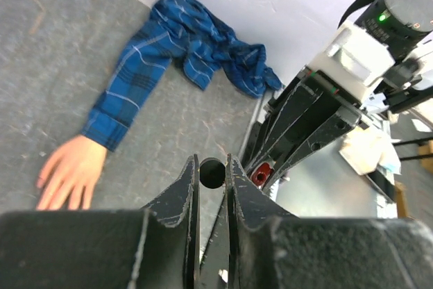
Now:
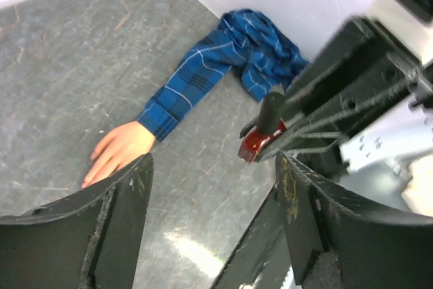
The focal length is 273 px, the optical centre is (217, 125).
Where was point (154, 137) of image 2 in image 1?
[105, 148]
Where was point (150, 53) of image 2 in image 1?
[79, 55]
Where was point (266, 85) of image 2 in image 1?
[209, 72]
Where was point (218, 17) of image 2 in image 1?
[147, 6]
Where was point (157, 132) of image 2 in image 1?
[108, 143]
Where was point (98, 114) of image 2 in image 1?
[34, 135]
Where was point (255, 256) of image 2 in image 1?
[228, 240]
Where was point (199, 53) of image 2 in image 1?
[136, 49]
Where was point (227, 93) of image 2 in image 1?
[172, 86]
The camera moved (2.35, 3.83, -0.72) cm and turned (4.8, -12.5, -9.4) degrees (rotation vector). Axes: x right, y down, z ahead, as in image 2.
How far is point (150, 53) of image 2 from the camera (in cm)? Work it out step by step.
In image 1: (79, 55)
Lens distortion: small
Corrected for the turn = (79, 55) rotated by (-4.8, 12.5, 9.4) degrees = (159, 68)
Parallax in y = 68 - 53 = 15 px
Pixels from centre = 68 - 125 = -57 px
Depth = (focal length × move down - pixels from centre × move ahead) / parallax = (273 × 3.83 - (-57) × (-0.72)) / 15 = (1045.59 - 41.04) / 15 = 1004.55 / 15 = 67.0 cm
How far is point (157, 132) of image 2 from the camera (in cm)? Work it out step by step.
In image 1: (108, 143)
Lens distortion: small
Corrected for the turn = (108, 143) rotated by (-4.8, 12.5, 9.4) degrees = (169, 152)
Parallax in y = 152 - 132 = 20 px
Pixels from centre = 152 - 125 = 27 px
Depth = (focal length × move down - pixels from centre × move ahead) / parallax = (273 × 3.83 - 27 × (-0.72)) / 20 = (1045.59 - (-19.44)) / 20 = 1065.03 / 20 = 53.3 cm
